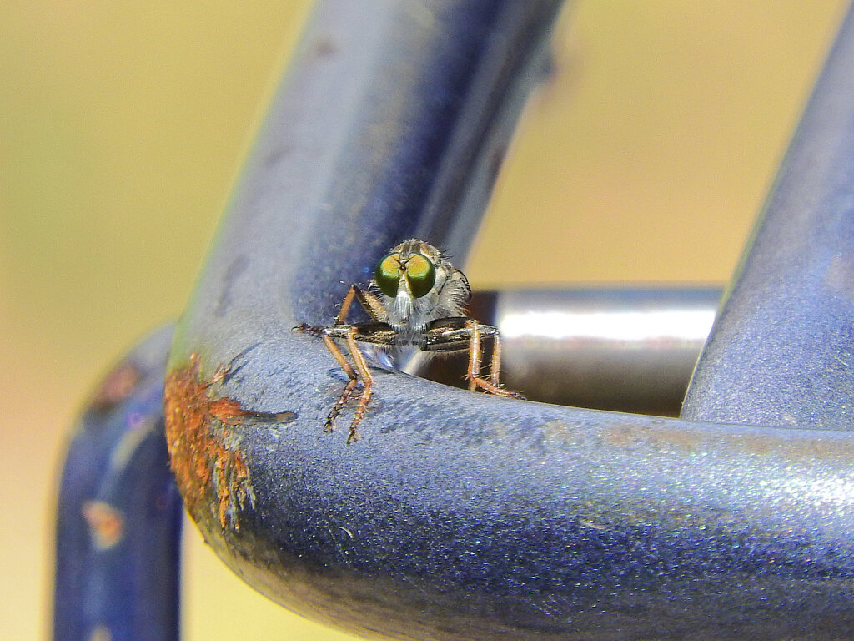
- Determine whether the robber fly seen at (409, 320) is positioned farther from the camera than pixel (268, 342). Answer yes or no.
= yes
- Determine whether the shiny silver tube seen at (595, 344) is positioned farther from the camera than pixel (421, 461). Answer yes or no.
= yes
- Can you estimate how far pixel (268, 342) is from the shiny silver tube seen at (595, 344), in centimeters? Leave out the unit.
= 2.0
